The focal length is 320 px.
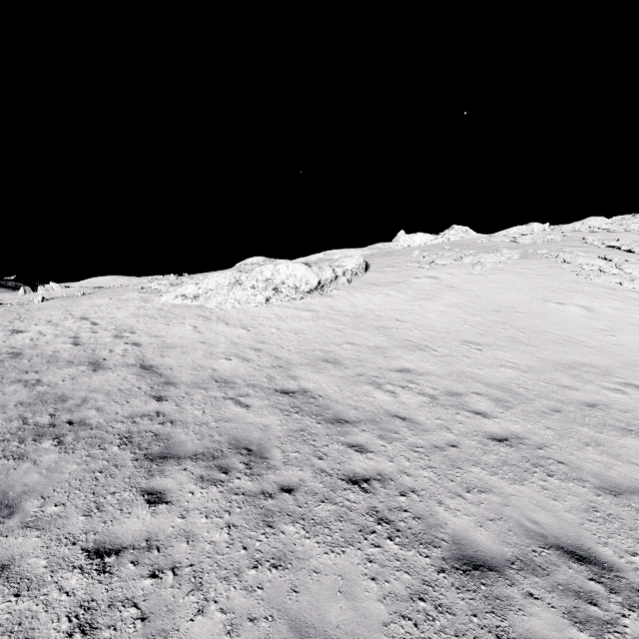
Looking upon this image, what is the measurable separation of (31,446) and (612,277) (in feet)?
97.3

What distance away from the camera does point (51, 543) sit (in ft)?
15.0

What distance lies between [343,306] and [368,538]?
50.4 feet

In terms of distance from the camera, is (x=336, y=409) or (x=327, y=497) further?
(x=336, y=409)

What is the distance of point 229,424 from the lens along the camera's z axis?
796 centimetres

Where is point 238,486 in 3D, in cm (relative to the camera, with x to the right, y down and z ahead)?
(-149, 307, 586)

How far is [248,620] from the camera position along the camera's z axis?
12.3 feet

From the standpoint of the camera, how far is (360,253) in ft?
117

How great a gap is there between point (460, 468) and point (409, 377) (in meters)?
4.50

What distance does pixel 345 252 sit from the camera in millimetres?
36125

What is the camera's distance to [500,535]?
521 cm

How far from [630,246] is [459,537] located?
120 ft

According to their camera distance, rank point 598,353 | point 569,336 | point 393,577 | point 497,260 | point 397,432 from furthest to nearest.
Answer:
point 497,260, point 569,336, point 598,353, point 397,432, point 393,577

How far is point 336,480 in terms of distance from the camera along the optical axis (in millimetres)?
6191

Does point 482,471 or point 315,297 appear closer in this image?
point 482,471

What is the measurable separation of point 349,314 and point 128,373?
1128 cm

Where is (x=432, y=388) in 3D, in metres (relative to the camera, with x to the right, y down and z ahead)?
(3.68, 2.25, 10.38)

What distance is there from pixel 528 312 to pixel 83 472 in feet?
64.9

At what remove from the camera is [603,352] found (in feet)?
43.6

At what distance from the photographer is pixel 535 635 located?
3.82m

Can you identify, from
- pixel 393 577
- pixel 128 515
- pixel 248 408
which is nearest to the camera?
pixel 393 577

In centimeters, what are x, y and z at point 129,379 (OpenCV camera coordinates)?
(-630, 200, 1058)

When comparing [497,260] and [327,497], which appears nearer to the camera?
[327,497]
